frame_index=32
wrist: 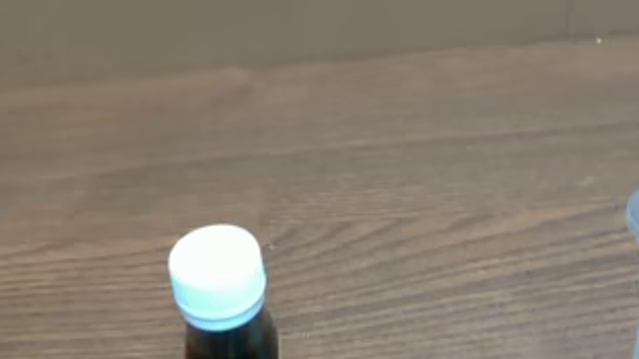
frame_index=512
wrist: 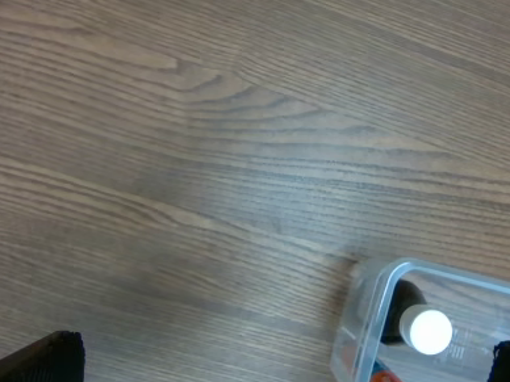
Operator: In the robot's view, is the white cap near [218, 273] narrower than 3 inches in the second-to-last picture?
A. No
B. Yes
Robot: B. Yes
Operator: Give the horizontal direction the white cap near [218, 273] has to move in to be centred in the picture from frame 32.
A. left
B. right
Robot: B. right
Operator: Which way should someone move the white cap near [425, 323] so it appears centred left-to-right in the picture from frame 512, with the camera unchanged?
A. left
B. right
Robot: A. left
